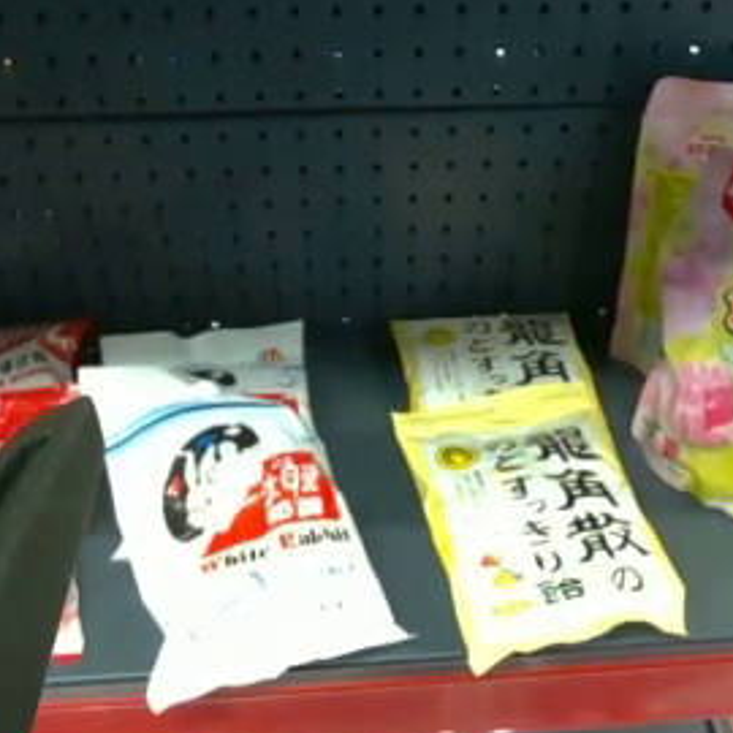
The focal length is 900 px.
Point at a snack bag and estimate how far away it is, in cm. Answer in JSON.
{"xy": [544, 538], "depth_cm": 50.0}
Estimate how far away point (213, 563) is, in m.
0.465
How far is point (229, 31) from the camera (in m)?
0.499
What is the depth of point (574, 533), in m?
0.500
